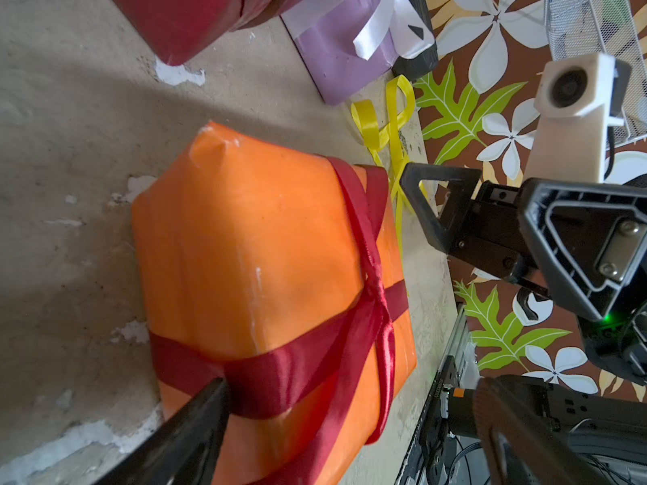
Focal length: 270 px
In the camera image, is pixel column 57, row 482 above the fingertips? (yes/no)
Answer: No.
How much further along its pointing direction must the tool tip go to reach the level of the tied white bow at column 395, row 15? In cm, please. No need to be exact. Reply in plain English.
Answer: Ignoring sideways offset, the tied white bow at column 395, row 15 is ahead of the fingertips along the gripper's pointing direction by 24 cm.
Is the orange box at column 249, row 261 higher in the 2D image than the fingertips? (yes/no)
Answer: Yes.
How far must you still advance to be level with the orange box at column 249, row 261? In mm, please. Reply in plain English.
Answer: Ignoring sideways offset, the orange box at column 249, row 261 is ahead of the fingertips along the gripper's pointing direction by 15 mm.
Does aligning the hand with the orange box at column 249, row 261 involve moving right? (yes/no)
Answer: no
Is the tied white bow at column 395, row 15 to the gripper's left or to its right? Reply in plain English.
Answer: For alignment with the tied white bow at column 395, row 15, the direction of travel is right.
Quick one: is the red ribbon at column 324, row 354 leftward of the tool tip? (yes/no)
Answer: yes
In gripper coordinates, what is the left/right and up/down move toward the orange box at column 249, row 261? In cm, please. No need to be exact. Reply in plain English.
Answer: To center the orange box at column 249, row 261 on the tool axis, the gripper moves 4 cm left and 4 cm up.
